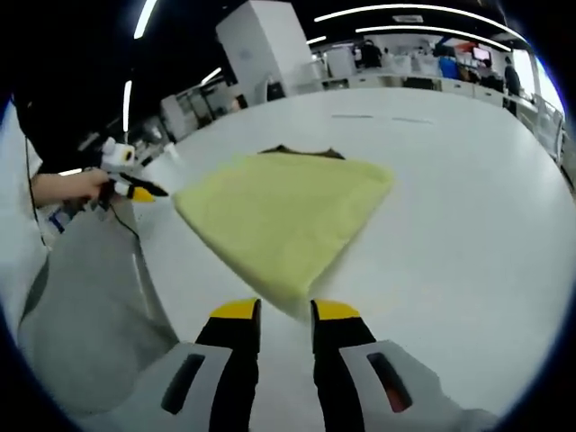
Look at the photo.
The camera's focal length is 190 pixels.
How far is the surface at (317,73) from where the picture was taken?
207.6 cm

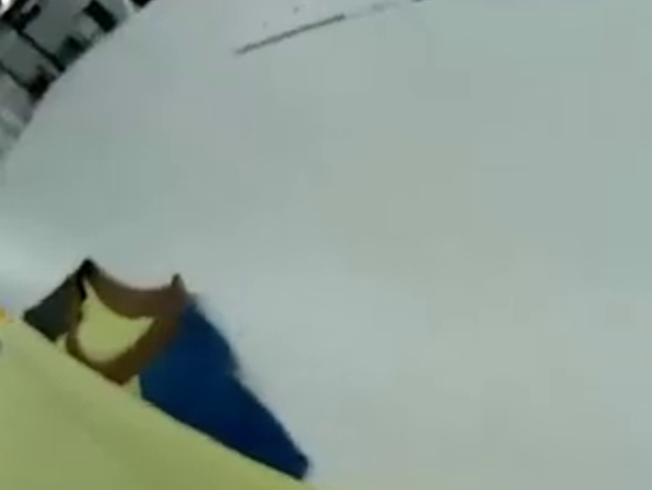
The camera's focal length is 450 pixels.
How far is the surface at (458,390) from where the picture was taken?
12.8 cm

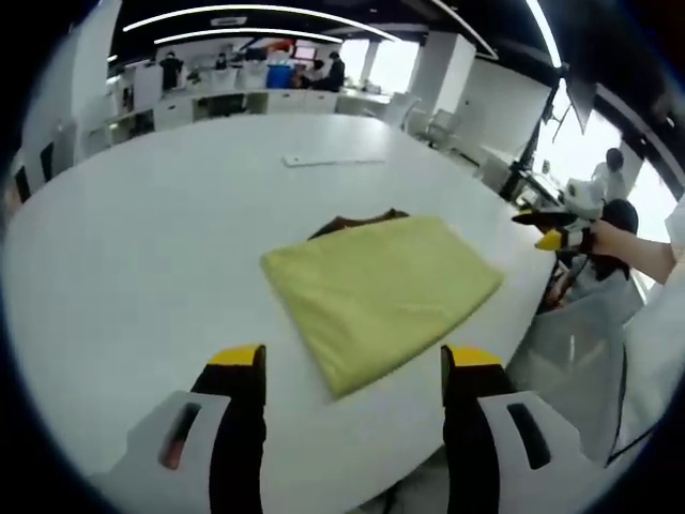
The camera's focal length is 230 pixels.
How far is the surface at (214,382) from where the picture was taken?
6.6 cm

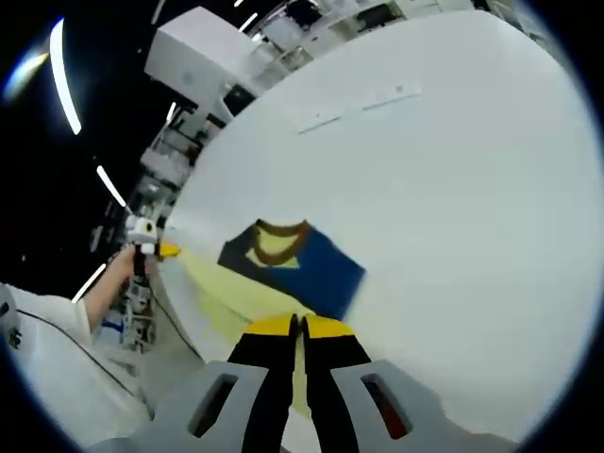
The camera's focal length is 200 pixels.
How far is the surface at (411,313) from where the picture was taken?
15.1 cm

